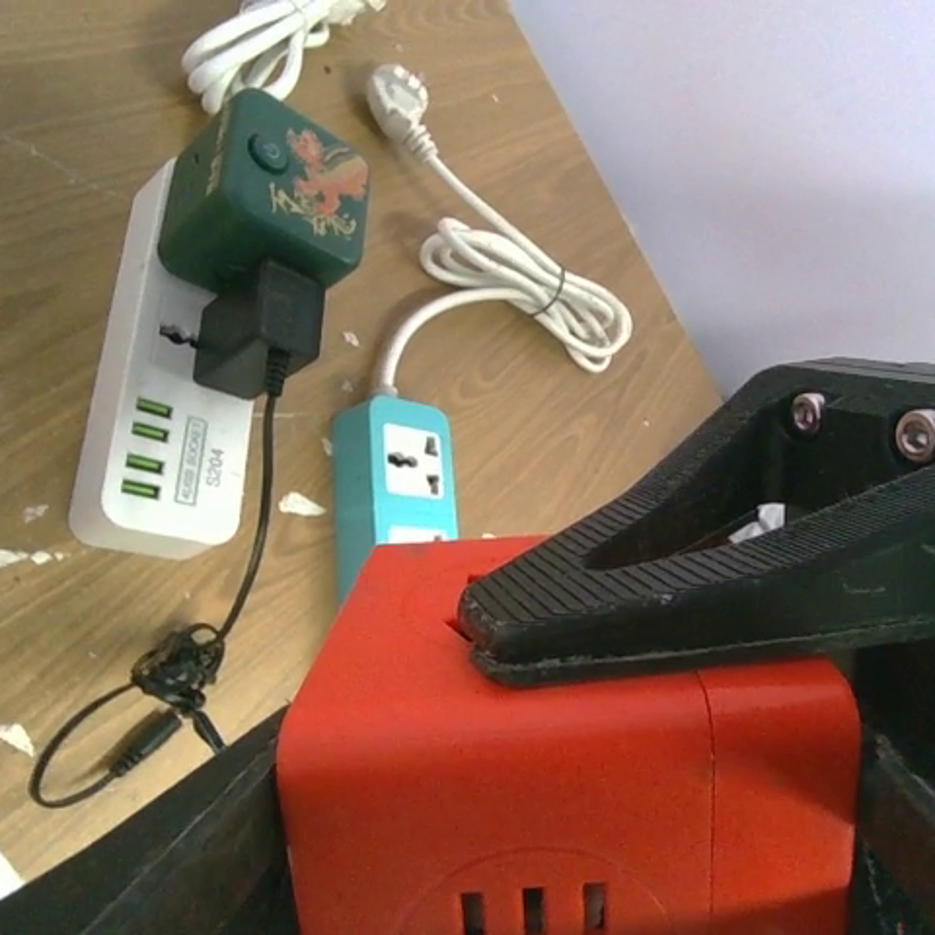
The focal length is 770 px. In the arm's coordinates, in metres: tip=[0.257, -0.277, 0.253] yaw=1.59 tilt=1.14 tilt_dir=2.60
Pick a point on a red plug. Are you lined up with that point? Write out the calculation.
Red plug: at (536, 780)
Going straight down, the gripper lands at: (577, 749)
Error right in the image ≈ -0.018 m
Error up in the image ≈ -0.005 m
Image right, in the arm's axes = (cos(yaw), sin(yaw)) = (cos(1.59), sin(1.59)) = (-0.019, 1.000)
Image up, in the arm's axes = (-sin(yaw), cos(yaw)) = (-1.000, -0.019)
Move = error right * image right + error up * image up = -0.018 * (-0.019, 1.000) + (-0.005) * (-1.000, -0.019) = (0.005, -0.018) m
Target = tip + move = (0.257, -0.277) + (0.005, -0.018) = (0.262, -0.295) m
Length of the move = sqrt(0.005^2 + (-0.018)^2) = 0.019 m
Lined up (within 0.02 m)? 0.019 < 0.02, so yes
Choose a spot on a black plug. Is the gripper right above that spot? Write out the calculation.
Black plug: at (263, 332)
Going straight down, the gripper lands at: (577, 749)
Error right in the image ≈ 0.019 m (measured in the arm's xy plane; from this camera angle, the point appears left of the landing spot)
Error up in the image ≈ 0.148 m
Image right, in the arm's axes = (cos(yaw), sin(yaw)) = (cos(1.59), sin(1.59)) = (-0.019, 1.000)
Image up, in the arm's axes = (-sin(yaw), cos(yaw)) = (-1.000, -0.019)
Move = error right * image right + error up * image up = 0.019 * (-0.019, 1.000) + 0.148 * (-1.000, -0.019) = (-0.148, 0.016) m
Target = tip + move = (0.257, -0.277) + (-0.148, 0.016) = (0.109, -0.261) m
Length of the move = sqrt((-0.148)^2 + 0.016^2) = 0.149 m
Lined up (within 0.02 m)? 0.149 >= 0.02, so no
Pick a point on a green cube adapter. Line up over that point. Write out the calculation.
Green cube adapter: at (263, 186)
Going straight down, the gripper lands at: (577, 749)
Error right in the image ≈ 0.003 m
Error up in the image ≈ 0.195 m
Image right, in the arm's axes = (cos(yaw), sin(yaw)) = (cos(1.59), sin(1.59)) = (-0.019, 1.000)
Image up, in the arm's axes = (-sin(yaw), cos(yaw)) = (-1.000, -0.019)
Move = error right * image right + error up * image up = 0.003 * (-0.019, 1.000) + 0.195 * (-1.000, -0.019) = (-0.195, -0.001) m
Target = tip + move = (0.257, -0.277) + (-0.195, -0.001) = (0.062, -0.278) m
Length of the move = sqrt((-0.195)^2 + (-0.001)^2) = 0.195 m
Lined up before moving (within 0.02 m)? 0.195 >= 0.02, so no
